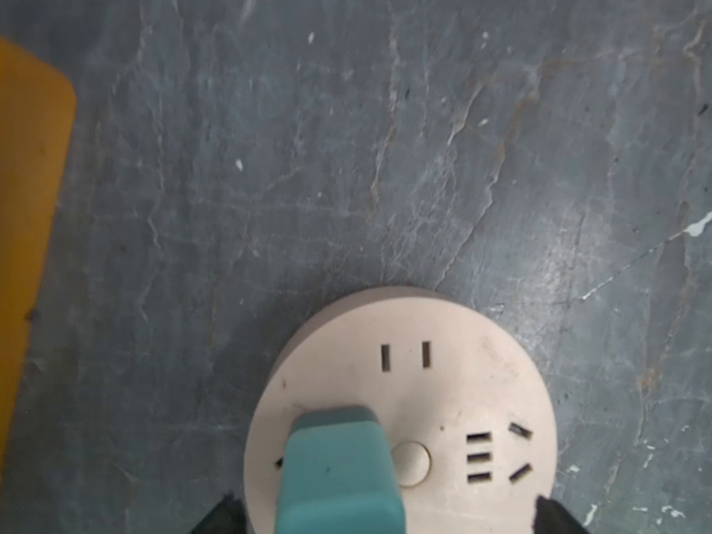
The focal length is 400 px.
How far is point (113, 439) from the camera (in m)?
0.14
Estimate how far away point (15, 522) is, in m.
0.14
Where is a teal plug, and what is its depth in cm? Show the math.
Pixel: (340, 501)
Opposite edges: (275, 527), (405, 522)
Span in the image = √((405 − 275)² + (527 − 522)²) = 130 px
Real span ≈ 2.5 cm
Distance = focal length × real span ÷ span in the image = 400 × 2.5 ÷ 130 = 7.7 cm
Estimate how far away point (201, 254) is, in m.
0.14
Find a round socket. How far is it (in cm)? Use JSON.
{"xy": [471, 397], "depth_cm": 12.5}
